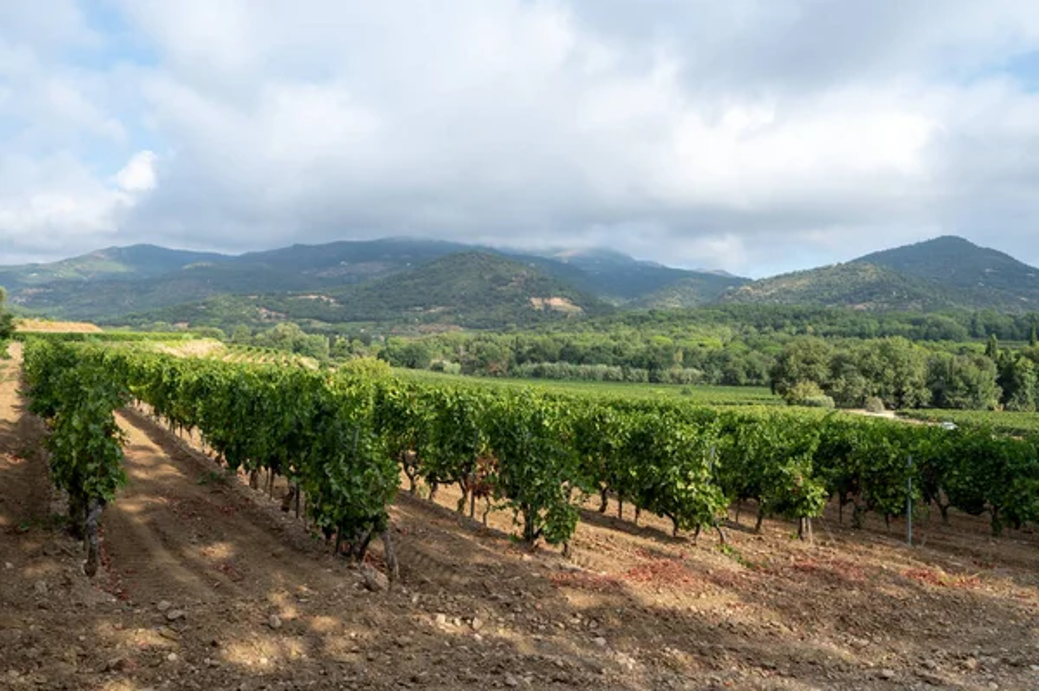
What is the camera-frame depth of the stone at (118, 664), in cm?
751.2
